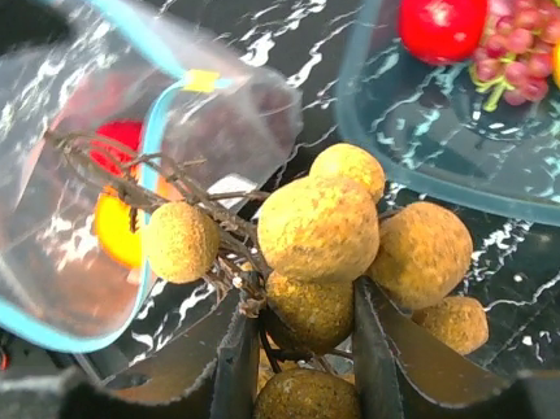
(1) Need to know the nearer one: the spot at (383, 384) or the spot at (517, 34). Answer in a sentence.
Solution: The spot at (383, 384) sits closer.
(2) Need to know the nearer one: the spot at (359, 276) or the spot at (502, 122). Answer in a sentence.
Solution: The spot at (359, 276) sits closer.
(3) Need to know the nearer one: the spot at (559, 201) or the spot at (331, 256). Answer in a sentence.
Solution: The spot at (331, 256) sits closer.
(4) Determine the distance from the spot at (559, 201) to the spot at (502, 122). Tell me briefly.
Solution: Straight line: 84mm.
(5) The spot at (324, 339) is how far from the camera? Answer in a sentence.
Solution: The depth is 127mm.
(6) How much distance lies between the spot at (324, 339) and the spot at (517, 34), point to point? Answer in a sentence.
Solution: They're about 351mm apart.
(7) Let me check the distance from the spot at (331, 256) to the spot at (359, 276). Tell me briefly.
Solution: Just about 22mm.
